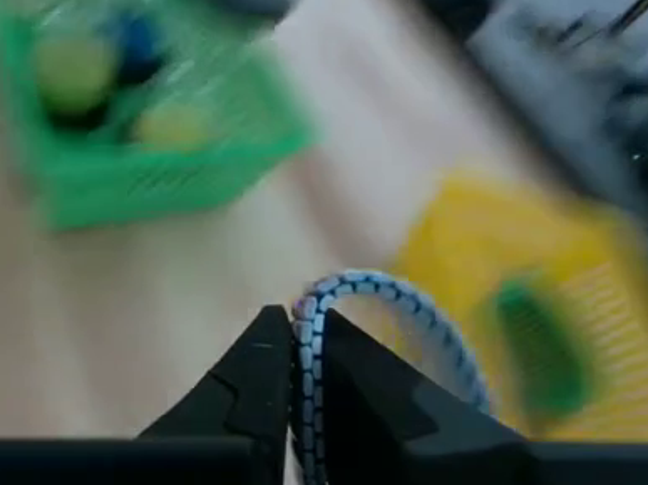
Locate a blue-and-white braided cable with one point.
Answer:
[350,283]

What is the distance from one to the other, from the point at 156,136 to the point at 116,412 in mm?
114

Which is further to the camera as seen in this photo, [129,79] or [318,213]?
[318,213]

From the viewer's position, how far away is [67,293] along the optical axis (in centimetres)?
19.3

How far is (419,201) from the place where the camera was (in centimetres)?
32.6

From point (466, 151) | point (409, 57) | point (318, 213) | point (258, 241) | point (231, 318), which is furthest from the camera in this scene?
point (409, 57)

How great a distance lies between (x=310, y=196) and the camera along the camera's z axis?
11.23 inches

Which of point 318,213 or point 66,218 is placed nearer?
point 66,218

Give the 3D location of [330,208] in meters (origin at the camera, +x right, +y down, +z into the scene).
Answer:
(0.002, -0.018, 0.287)

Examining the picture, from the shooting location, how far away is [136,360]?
19.2 cm

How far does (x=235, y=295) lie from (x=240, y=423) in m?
0.170

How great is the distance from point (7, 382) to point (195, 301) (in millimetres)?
75

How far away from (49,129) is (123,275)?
7.5 cm

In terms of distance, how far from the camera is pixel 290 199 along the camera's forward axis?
276 mm

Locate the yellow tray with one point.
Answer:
(516, 270)

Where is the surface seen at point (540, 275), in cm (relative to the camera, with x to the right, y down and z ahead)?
(11.4, 1.7, 31.0)

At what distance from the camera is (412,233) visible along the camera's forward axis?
0.859ft

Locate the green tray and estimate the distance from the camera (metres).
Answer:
(149, 119), 0.225 metres

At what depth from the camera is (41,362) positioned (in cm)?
17.5

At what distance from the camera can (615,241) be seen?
288 millimetres
